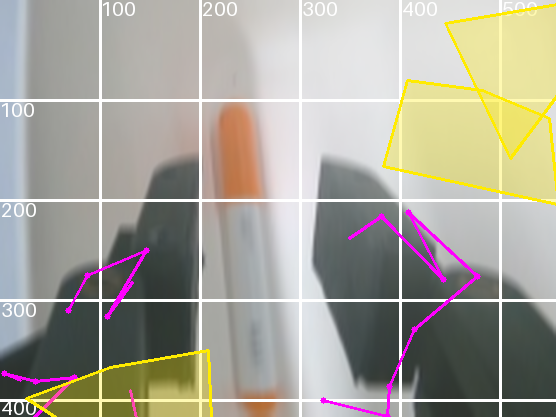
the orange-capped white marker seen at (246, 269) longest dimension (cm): 13.6
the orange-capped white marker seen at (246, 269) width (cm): 1.9
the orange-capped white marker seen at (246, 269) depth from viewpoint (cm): 21.8
